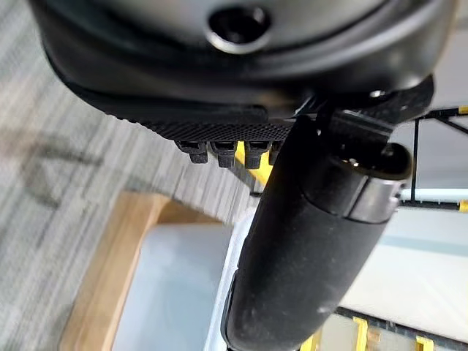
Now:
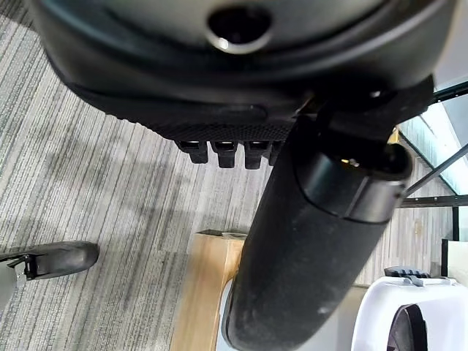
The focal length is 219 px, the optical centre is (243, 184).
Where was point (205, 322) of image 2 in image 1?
[121, 260]
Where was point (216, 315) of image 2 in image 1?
[134, 253]
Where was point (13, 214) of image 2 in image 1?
out of view
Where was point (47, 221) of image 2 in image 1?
out of view
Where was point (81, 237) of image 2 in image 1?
out of view
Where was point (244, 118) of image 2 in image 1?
on the gripper
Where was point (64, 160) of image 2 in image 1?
out of view
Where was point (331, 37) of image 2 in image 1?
on the gripper
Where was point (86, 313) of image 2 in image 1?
out of view
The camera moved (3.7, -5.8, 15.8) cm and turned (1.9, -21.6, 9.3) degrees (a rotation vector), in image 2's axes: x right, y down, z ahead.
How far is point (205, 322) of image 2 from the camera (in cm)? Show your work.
Same point in image 1: (121, 260)
Lens distortion: small
With the camera's turn undone = (121, 260) rotated by (-1.9, 21.6, -9.3) degrees = (225, 270)
Shift in y = 270 - 322 = -52 px
Pixels from centre = 270 - 184 = 86 px
Depth = (focal length * move down - pixels from centre * move ahead) / shift = (219 * (-5.8) - 86 * 15.8) / (-52) = (-1270.2 - 1358.8) / (-52) = -2629 / (-52) = 50.6 cm
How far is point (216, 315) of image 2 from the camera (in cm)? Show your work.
Same point in image 1: (134, 253)
Lens distortion: small
With the camera's turn undone = (134, 253) rotated by (-1.9, 21.6, -9.3) degrees = (235, 263)
Shift in y = 263 - 315 = -52 px
Pixels from centre = 263 - 184 = 79 px
Depth = (focal length * move down - pixels from centre * move ahead) / shift = (219 * (-5.8) - 79 * 15.8) / (-52) = (-1270.2 - 1248.2) / (-52) = -2518.4 / (-52) = 48.4 cm
